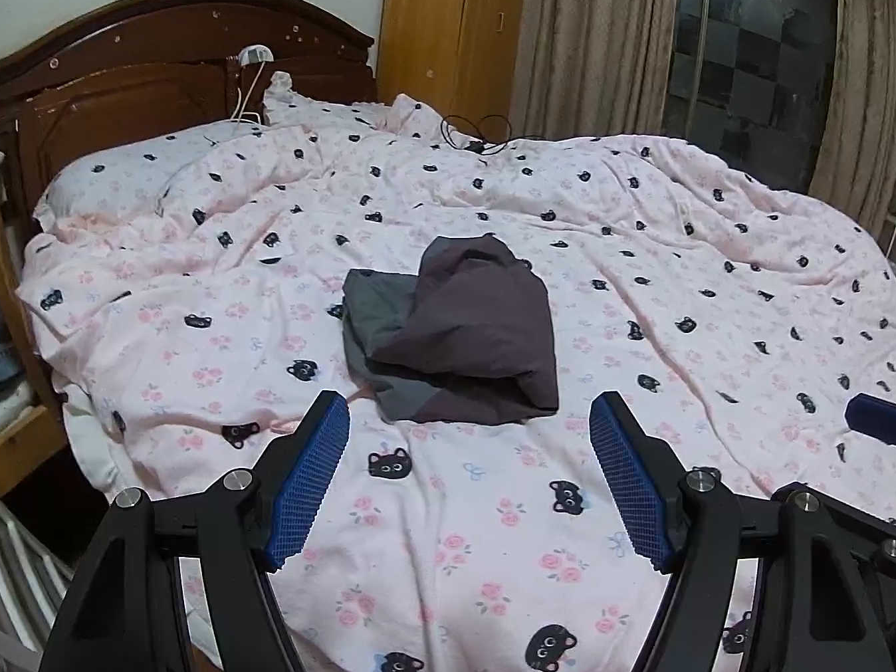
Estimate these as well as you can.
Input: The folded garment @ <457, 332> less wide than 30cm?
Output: Yes.
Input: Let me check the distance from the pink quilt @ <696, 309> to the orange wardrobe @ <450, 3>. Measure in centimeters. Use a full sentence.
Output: The distance from the pink quilt @ <696, 309> to the orange wardrobe @ <450, 3> is 151.7cm.
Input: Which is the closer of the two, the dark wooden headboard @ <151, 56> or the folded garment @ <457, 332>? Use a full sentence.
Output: Depth-wise, of the dark wooden headboard @ <151, 56> and the folded garment @ <457, 332>, the nearer is the folded garment.
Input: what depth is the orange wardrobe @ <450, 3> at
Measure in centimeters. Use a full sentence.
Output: The camera sees the orange wardrobe @ <450, 3> at a depth of 136.5cm.
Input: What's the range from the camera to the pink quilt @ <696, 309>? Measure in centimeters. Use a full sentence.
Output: The camera sees the pink quilt @ <696, 309> at a depth of 53.9cm.
